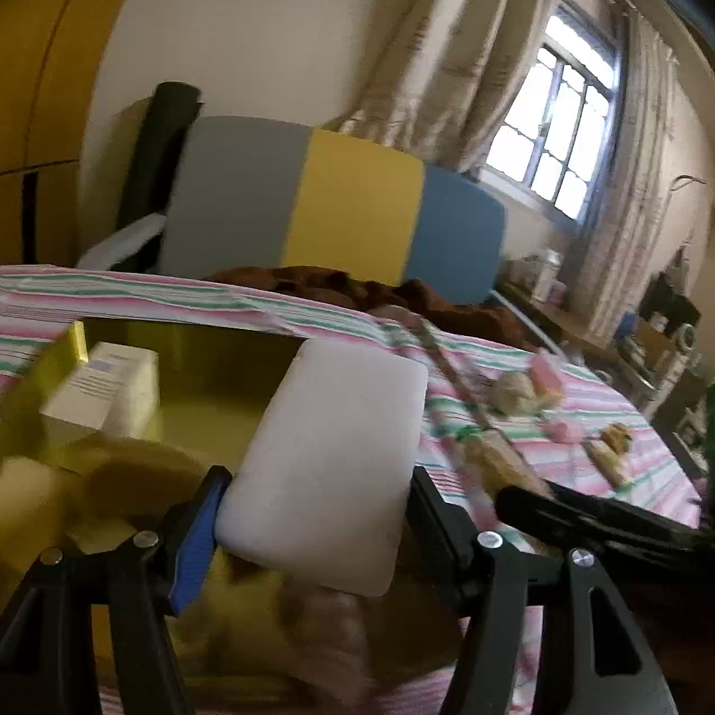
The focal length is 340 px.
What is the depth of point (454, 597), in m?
0.06
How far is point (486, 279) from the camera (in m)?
1.09
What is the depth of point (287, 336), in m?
0.31
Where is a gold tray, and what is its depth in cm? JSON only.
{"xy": [220, 376], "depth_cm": 31.9}
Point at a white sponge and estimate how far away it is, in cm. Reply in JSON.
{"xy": [316, 500], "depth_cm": 10.5}
